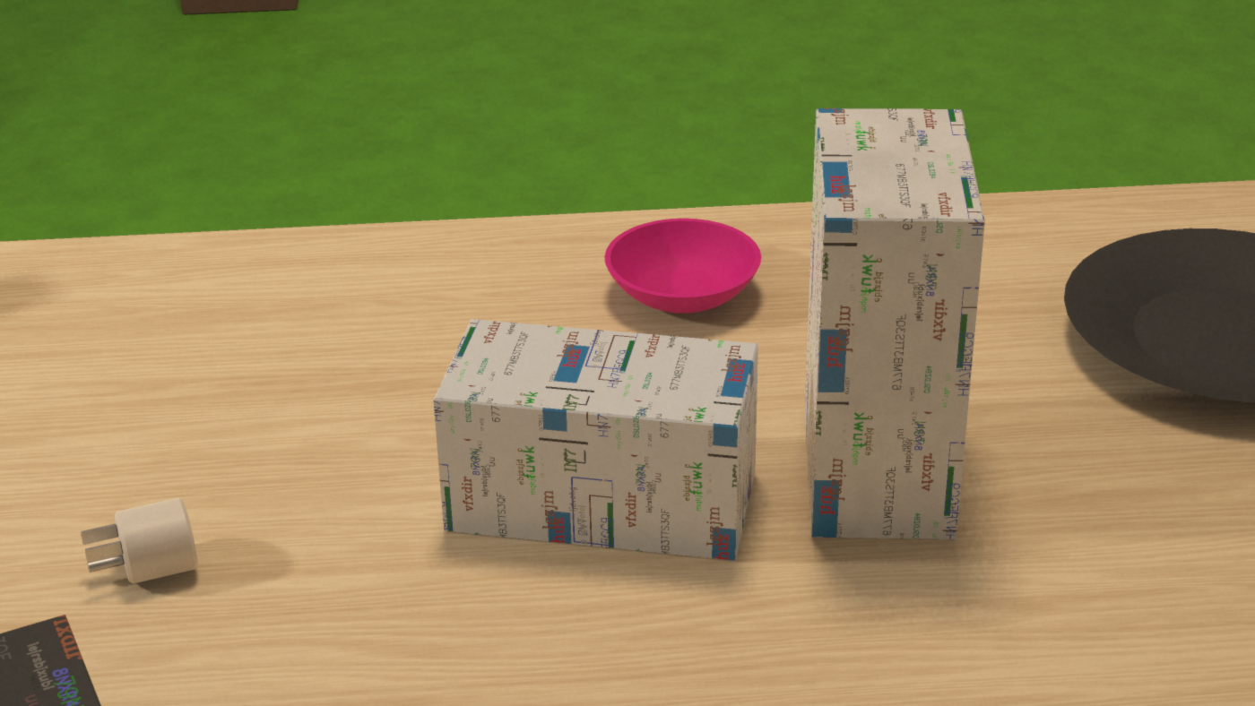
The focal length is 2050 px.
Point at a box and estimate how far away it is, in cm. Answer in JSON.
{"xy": [890, 322], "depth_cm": 83.4}
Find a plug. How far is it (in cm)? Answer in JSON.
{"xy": [144, 542], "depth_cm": 86.2}
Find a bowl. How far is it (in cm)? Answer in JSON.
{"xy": [682, 263], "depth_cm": 108.6}
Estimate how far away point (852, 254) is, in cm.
81.7
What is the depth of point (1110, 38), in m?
3.326
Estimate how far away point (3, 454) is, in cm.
95.8
